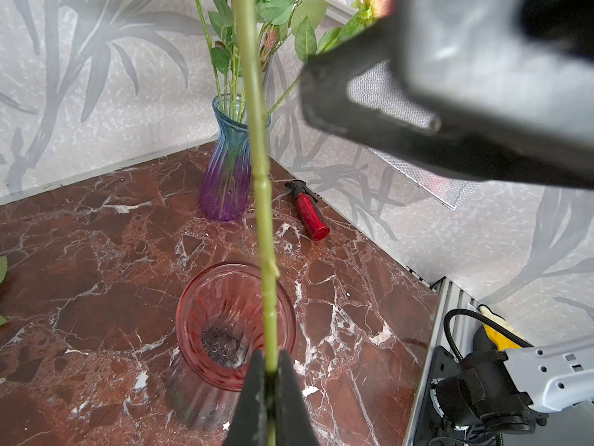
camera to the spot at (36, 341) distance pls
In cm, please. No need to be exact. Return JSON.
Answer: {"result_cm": 29}
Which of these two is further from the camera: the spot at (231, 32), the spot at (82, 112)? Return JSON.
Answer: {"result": "spot at (82, 112)"}
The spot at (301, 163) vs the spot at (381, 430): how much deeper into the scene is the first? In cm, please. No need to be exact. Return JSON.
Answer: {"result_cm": 40}
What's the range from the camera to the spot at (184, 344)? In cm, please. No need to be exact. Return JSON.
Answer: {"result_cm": 17}
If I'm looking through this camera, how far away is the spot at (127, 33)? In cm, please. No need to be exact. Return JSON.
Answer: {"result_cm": 42}
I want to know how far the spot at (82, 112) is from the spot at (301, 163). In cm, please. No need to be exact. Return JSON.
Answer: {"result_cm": 56}
